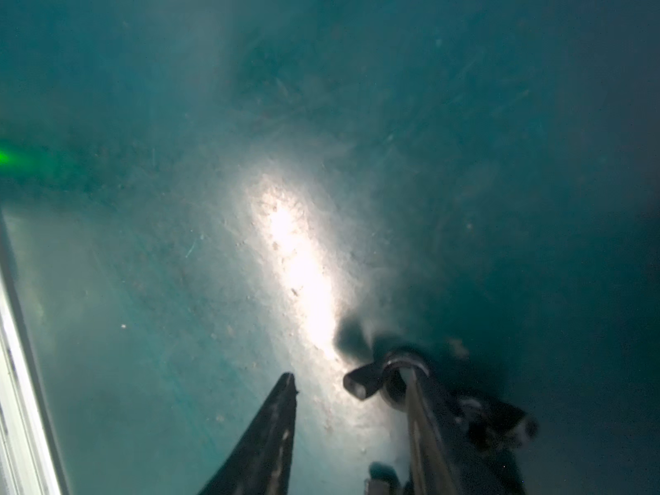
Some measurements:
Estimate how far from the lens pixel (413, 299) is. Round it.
The estimated depth of pixel (413, 299) from the camera is 10 cm.
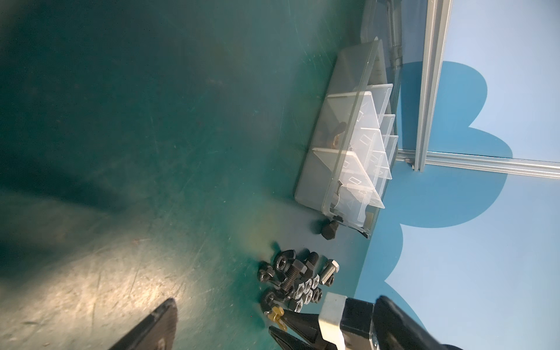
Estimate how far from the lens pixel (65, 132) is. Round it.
The estimated depth of pixel (65, 132) from the camera is 8 cm.
